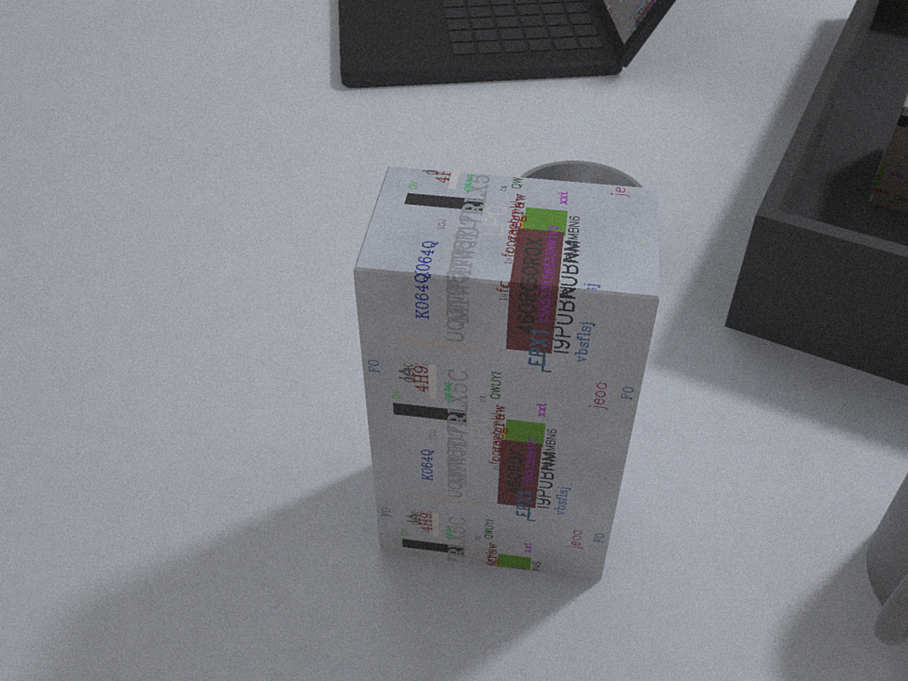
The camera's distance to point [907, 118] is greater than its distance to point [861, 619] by 13.9 centimeters.
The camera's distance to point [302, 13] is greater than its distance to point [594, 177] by 19.8 centimeters.
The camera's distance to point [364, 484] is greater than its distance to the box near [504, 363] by 11.9 centimeters.
